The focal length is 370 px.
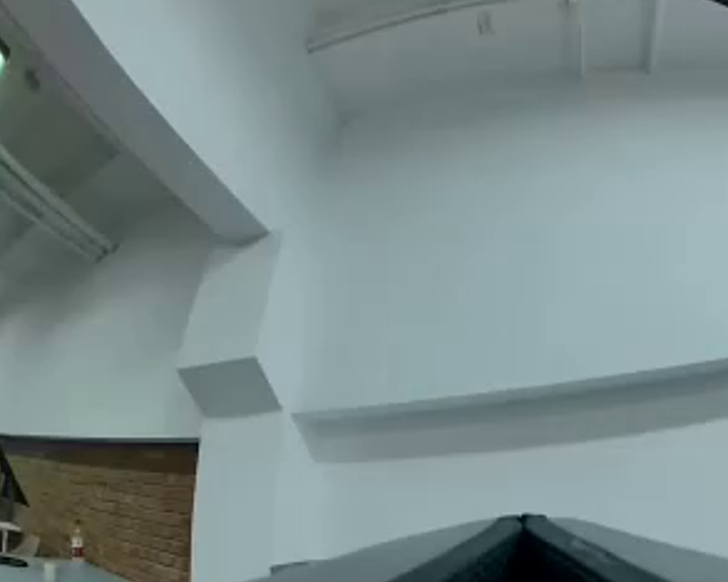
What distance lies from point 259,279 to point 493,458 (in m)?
0.976

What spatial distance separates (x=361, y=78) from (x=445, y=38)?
0.468 metres

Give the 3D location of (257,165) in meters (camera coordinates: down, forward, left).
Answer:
(-0.460, 1.454, 0.408)

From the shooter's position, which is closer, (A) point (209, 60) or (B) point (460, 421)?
(B) point (460, 421)

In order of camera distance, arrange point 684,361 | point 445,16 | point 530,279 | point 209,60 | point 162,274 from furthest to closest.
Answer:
point 162,274
point 445,16
point 209,60
point 530,279
point 684,361

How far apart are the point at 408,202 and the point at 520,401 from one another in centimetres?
87.8

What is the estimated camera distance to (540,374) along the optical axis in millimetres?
908

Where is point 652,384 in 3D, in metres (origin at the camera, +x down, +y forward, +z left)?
(0.263, 0.832, -0.807)

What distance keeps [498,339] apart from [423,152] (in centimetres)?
97.0

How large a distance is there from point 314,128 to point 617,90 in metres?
1.418

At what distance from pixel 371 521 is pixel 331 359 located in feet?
1.755

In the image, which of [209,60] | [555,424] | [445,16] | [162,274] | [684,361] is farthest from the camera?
[162,274]

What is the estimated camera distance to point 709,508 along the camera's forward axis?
1.964 ft

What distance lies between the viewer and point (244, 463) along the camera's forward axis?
1.212 meters

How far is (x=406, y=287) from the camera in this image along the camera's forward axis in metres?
1.276

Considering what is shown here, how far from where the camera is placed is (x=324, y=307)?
1407 mm

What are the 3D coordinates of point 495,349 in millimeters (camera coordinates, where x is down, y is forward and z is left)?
(165, 1010, -365)

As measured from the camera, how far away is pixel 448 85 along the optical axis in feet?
5.823

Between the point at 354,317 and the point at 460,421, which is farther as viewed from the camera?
the point at 354,317

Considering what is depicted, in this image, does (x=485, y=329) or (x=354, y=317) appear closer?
(x=485, y=329)

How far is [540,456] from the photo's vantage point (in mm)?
923

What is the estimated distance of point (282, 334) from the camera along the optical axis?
131.5 cm

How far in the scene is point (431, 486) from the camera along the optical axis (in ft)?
3.439
